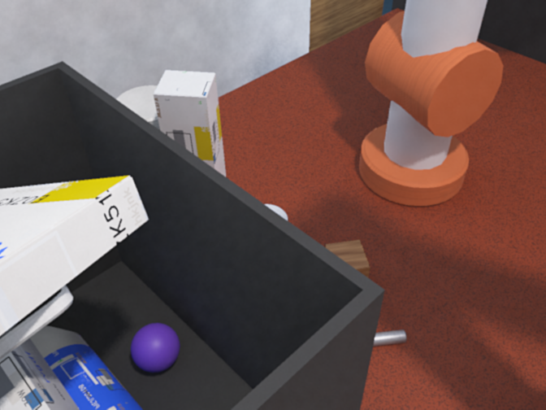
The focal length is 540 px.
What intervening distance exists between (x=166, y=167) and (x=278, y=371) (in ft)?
0.561

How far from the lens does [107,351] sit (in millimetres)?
474

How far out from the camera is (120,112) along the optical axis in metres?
0.356

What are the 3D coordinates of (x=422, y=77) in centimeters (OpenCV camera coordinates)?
(14.1, -12.0, 50.2)

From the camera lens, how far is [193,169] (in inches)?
12.48

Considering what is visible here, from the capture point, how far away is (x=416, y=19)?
1.615ft

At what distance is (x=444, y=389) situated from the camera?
0.444 m

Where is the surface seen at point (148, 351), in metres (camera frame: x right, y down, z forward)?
(-0.100, 0.117, 0.434)

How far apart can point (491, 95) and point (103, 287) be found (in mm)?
430

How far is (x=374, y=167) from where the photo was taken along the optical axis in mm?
600

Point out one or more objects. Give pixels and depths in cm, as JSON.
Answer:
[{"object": "ball", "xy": [155, 347], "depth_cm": 43.4}]

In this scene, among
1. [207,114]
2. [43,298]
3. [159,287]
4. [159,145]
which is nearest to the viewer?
[43,298]

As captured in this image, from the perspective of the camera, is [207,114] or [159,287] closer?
[207,114]

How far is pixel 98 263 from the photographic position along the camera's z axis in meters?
0.528

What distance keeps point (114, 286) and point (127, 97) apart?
18.4cm

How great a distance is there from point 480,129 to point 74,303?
0.536 meters

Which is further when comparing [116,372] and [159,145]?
[116,372]

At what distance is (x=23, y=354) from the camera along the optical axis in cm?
33.0
